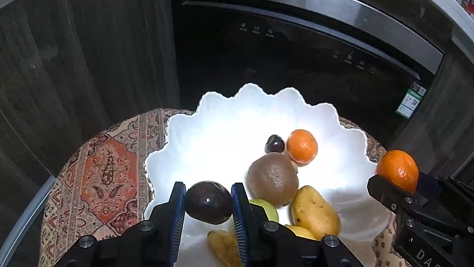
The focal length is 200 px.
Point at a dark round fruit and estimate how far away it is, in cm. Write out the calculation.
Location: (207, 202)
Edges: (203, 221), (214, 182)
Size in pixels = sqrt((214 - 203)**2 + (221 - 182)**2) = 41 px
Real size ~ 2.3 cm
Depth = focal length * real size / size in pixels = 200 * 2.3 / 41 = 11.2 cm
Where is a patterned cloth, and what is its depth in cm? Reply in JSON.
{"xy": [99, 194], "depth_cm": 24.4}
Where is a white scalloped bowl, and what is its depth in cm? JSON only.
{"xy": [213, 144], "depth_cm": 26.3}
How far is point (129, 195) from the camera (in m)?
0.25
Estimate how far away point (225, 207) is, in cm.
10.7
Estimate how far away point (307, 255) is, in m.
0.06
